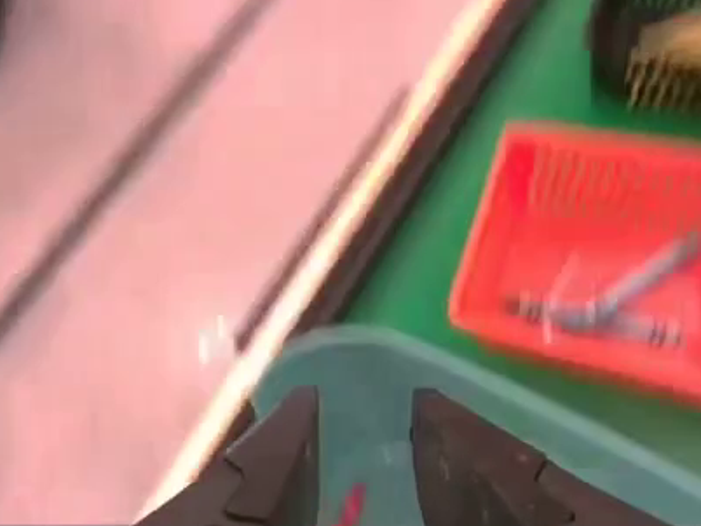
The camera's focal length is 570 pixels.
Q1. Check whether the orange basket at [660, 256] lies right of the TCP.
A1. yes

Q2. From the fingertips, how far forward (along the gripper axis) is the orange basket at [660, 256]? Round it.
A2. ~19 centimeters

